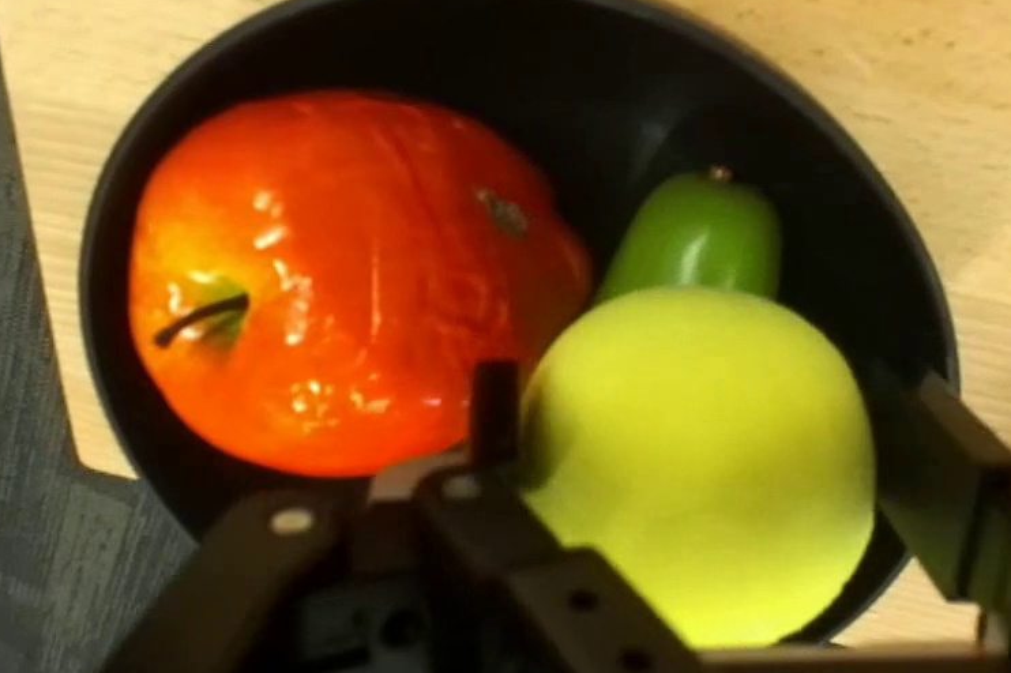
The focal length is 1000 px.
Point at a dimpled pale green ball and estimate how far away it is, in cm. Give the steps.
Pixel: (698, 466)
Edges: (563, 334), (853, 567)
Span in the image = √((853 − 563)² + (567 − 334)²) = 372 px
True span ≈ 5.8 cm
Distance = focal length × true span / span in the image = 1000 × 5.8 / 372 = 15.6 cm
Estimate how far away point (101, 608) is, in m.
1.798
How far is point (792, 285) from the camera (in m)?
0.216
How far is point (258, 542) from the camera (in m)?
0.109
